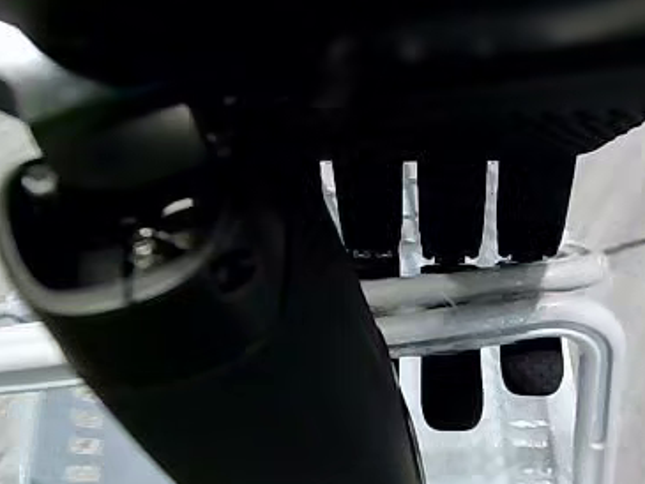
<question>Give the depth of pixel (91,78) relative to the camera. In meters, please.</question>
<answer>0.057m</answer>
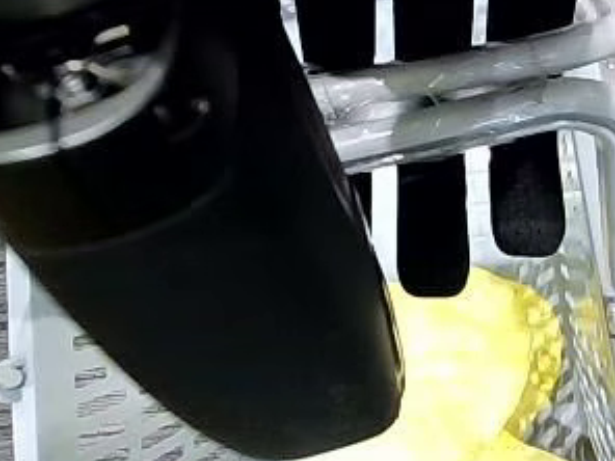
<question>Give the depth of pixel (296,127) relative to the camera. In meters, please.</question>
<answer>0.067m</answer>
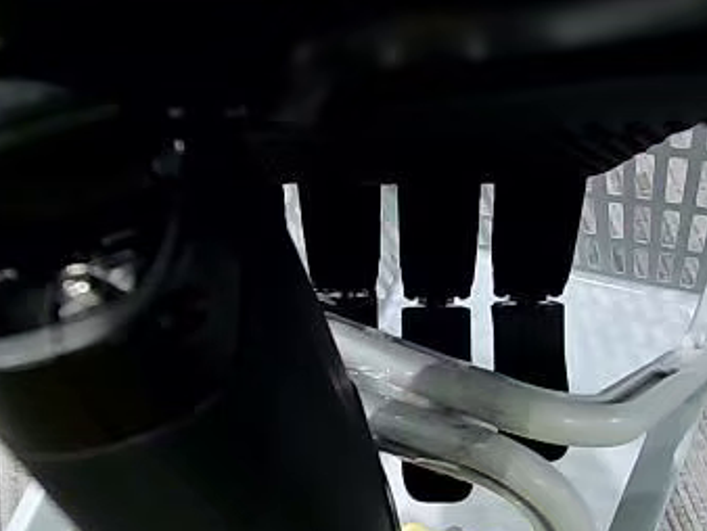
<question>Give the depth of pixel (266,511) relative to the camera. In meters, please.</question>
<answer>0.063m</answer>
